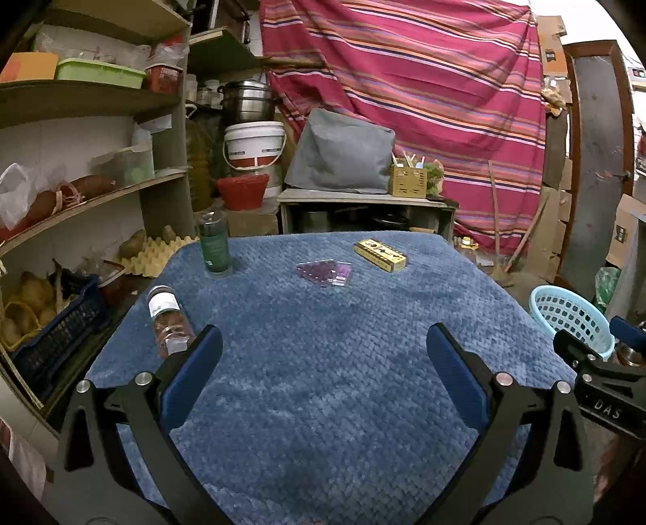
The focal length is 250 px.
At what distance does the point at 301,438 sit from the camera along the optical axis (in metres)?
0.188

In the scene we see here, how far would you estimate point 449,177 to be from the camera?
4.269ft

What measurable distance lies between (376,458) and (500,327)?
279 mm

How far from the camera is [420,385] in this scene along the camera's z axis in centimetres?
23.8

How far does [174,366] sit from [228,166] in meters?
1.211

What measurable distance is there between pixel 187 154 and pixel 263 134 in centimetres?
35.1

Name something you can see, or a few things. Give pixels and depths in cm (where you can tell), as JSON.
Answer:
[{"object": "blue-covered table", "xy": [323, 343], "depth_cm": 31.6}, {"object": "low cabinet", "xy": [363, 210], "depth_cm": 114.2}, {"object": "green bottle", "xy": [214, 250], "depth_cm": 44.9}, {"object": "clear bottle", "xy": [167, 319]}, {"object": "yellow box", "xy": [379, 254], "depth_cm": 52.5}]

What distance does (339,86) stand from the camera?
1.089m

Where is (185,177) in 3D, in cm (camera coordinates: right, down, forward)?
(-51.4, -29.6, 79.4)

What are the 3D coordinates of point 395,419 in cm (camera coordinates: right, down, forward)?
(7.1, 16.1, 20.3)

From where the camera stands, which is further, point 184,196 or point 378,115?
point 378,115

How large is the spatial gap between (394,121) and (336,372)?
129.4 centimetres

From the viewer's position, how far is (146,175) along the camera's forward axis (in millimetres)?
634

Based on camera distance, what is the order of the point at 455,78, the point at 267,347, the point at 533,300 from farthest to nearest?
1. the point at 455,78
2. the point at 533,300
3. the point at 267,347

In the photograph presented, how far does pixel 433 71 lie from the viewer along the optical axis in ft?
3.214

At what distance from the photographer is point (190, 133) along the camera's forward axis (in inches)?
33.37

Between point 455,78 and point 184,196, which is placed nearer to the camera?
point 184,196

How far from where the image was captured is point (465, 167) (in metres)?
1.277
